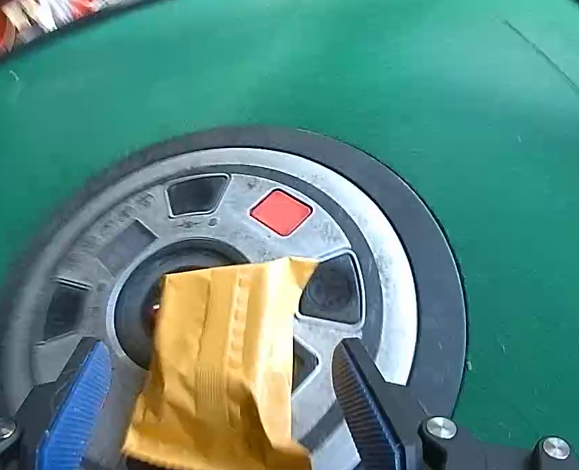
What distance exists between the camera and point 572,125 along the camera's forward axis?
0.212m

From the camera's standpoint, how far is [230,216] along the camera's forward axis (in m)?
0.205

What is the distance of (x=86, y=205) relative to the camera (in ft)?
0.752

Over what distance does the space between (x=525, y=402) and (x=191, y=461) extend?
0.122 metres

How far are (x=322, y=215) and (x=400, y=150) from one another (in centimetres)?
6.1

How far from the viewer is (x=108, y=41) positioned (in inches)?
15.04

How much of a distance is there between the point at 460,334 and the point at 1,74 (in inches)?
21.73

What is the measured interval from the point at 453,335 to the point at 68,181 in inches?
9.48

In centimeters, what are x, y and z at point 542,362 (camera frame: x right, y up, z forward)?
(10.3, -4.9, 14.1)

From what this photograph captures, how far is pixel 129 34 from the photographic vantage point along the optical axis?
381 mm

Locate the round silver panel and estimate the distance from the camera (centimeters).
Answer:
(375, 263), 17.9 centimeters

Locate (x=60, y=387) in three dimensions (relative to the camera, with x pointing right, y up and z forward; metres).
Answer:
(-0.052, -0.036, 0.084)

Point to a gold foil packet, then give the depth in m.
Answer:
(225, 365), 0.128 m

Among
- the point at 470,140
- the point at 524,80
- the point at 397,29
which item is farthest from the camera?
the point at 397,29

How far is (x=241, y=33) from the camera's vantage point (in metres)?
0.330

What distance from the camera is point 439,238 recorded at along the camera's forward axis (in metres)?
0.182

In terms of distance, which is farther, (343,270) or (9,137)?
(9,137)

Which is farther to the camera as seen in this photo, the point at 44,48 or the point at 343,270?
the point at 44,48

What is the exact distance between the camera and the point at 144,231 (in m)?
0.208
